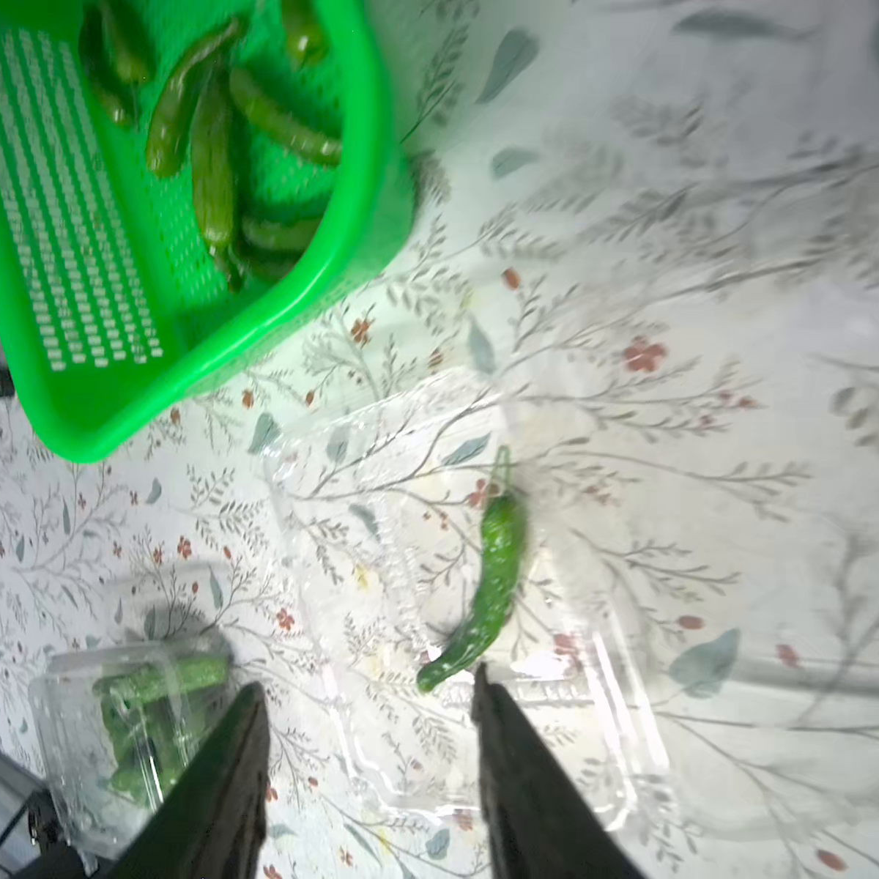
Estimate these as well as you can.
For the next grasp on the single pepper at (495, 579), shift left or shift right?
Answer:
Right.
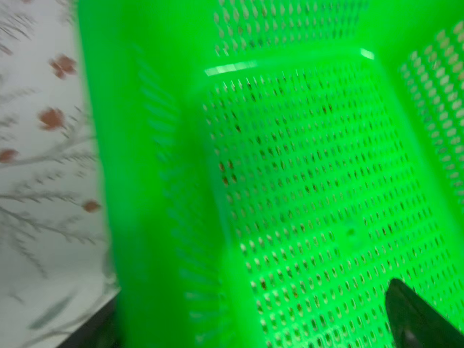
For the next grasp on the green basket at (312, 180), shift left or shift right?
Answer:
Right.
